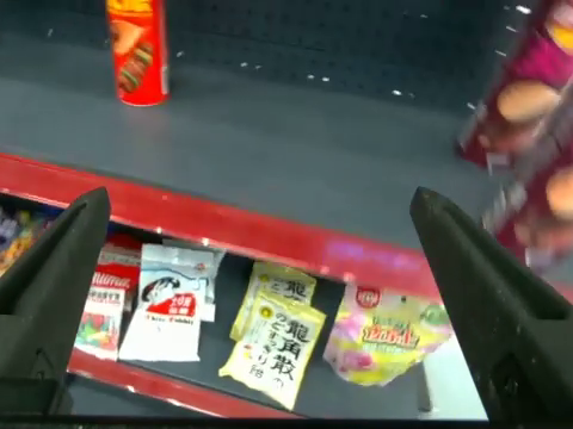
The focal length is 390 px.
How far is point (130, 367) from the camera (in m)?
0.670
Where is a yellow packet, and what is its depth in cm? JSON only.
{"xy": [272, 350], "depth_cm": 68.6}
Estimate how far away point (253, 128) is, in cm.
47.1
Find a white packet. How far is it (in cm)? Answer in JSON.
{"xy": [177, 273], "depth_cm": 75.3}
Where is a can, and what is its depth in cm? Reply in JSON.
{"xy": [146, 73], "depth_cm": 46.1}
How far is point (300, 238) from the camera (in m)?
0.353
